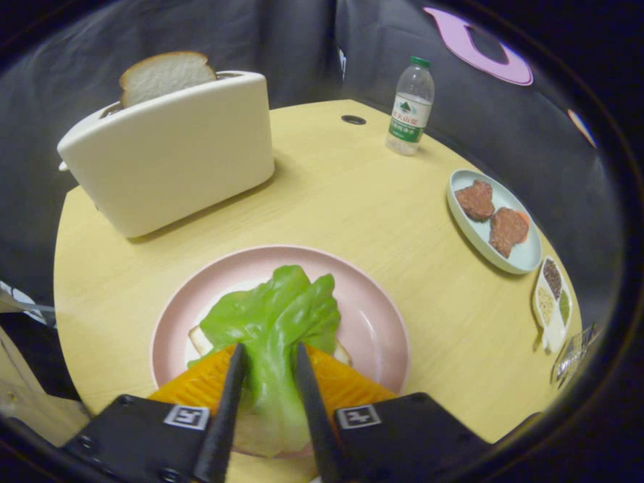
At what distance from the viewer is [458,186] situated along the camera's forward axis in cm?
33.1

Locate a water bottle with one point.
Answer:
(411,105)

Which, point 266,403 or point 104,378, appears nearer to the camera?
point 266,403

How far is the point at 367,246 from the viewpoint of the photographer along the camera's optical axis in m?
0.263

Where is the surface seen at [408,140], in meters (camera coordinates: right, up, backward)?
(0.156, 0.197, -0.356)

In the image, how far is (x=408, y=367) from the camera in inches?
6.04

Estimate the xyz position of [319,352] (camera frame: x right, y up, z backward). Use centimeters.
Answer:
(0.1, -7.4, -12.5)

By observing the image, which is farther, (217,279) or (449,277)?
(449,277)

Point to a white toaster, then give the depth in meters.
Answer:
(172,160), 0.174 meters

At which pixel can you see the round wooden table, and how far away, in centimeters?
(359, 196), 31.1 centimeters

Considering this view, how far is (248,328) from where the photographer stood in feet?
0.451

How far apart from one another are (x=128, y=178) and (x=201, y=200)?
92 mm

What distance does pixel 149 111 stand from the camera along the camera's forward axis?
4.82 inches

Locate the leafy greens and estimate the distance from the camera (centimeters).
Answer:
(275, 316), 14.4 centimeters

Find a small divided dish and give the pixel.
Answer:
[553, 297]

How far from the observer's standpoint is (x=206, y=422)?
0.048 metres

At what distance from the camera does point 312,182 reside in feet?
1.047

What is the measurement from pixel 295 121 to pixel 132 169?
37.5 cm

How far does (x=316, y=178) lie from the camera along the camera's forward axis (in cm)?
32.5

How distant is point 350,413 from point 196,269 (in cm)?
21.1

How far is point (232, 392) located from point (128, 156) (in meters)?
0.213

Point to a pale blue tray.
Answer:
[522,258]

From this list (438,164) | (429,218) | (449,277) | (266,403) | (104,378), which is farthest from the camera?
(438,164)
